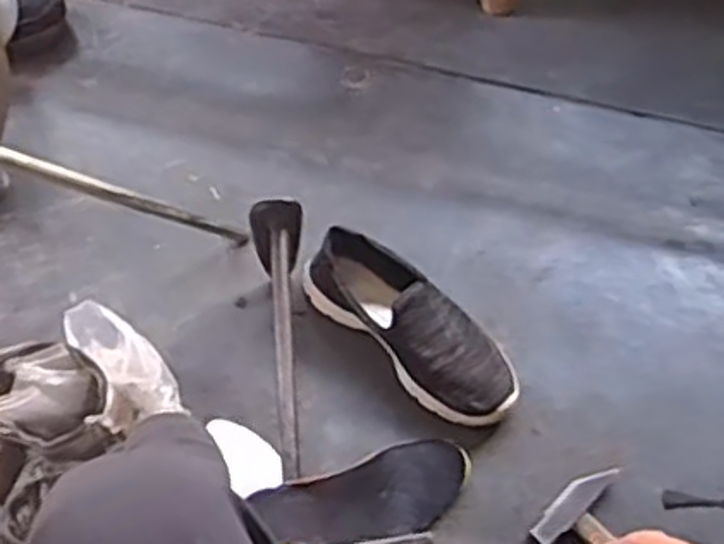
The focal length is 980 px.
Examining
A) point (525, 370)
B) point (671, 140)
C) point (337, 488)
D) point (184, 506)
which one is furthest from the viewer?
point (671, 140)

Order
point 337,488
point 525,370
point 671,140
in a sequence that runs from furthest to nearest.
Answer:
point 671,140
point 525,370
point 337,488

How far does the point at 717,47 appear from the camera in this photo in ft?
4.005

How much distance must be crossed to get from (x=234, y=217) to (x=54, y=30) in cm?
38.2

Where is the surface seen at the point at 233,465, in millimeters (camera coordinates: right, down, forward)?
(-119, 178, 893)

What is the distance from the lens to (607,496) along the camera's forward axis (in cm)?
93.9

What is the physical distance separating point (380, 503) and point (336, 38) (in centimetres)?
62.0

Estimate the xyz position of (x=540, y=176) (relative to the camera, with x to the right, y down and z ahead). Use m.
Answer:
(0.209, -0.111, 1.157)

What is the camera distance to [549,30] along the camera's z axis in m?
1.274

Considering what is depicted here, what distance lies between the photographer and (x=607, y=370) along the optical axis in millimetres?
992

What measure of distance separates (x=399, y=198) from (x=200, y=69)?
1.075 ft

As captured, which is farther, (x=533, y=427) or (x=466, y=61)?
(x=466, y=61)

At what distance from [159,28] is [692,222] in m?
0.711

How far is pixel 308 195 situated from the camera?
1.152m

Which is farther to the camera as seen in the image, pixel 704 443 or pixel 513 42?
pixel 513 42

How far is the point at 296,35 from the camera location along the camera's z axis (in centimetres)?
127.5

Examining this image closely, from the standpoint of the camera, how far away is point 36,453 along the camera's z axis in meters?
0.880

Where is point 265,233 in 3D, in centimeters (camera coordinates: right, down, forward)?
(-9.6, -3.8, 97.6)

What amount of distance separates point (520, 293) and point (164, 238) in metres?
0.398

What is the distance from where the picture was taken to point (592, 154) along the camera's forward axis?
1.169 m

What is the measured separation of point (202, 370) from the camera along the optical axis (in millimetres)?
1017

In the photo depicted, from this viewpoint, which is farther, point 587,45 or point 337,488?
point 587,45

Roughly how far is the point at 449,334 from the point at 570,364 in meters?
0.133
